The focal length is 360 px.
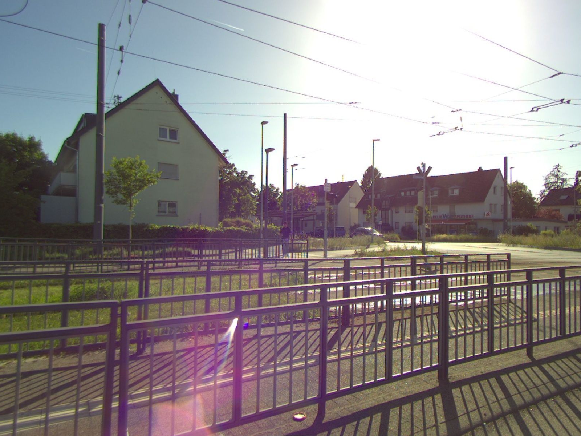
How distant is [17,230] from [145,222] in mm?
8822

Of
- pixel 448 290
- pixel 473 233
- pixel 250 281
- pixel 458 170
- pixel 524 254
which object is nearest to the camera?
pixel 448 290

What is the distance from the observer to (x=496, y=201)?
56620mm

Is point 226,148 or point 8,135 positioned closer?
point 8,135

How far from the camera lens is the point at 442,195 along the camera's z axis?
59.1 meters

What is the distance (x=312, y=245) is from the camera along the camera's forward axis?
2403cm

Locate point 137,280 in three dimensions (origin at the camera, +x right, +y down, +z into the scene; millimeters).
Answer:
(-3748, 1470, 8837)

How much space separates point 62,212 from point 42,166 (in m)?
15.0

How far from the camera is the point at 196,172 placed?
95.7 feet

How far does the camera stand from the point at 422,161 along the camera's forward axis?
19.2 m

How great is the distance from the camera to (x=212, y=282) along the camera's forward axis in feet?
26.2

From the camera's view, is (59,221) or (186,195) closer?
(59,221)

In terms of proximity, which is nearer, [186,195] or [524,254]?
[524,254]

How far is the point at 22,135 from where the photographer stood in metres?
33.6

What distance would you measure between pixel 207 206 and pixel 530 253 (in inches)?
890

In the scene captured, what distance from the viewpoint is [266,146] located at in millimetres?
14866

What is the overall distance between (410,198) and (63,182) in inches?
2121

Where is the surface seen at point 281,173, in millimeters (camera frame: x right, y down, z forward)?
(-757, -3735, 31019)

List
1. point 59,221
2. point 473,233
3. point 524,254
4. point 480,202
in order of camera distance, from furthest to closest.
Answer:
point 480,202 → point 473,233 → point 59,221 → point 524,254

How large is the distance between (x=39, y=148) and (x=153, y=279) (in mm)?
34985

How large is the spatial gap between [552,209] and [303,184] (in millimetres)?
50638

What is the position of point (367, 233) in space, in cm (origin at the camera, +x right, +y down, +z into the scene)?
(751, 150, 3478)

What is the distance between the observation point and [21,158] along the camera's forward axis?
109 ft
